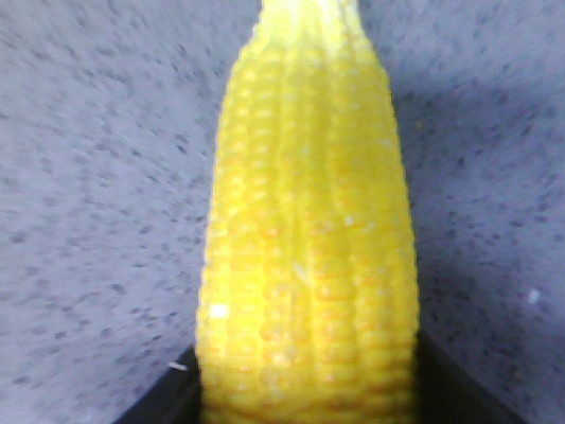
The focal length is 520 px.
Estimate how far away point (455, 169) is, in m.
0.167
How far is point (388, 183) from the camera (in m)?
0.104
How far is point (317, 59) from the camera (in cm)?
10.7
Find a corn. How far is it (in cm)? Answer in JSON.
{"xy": [309, 312], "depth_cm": 9.0}
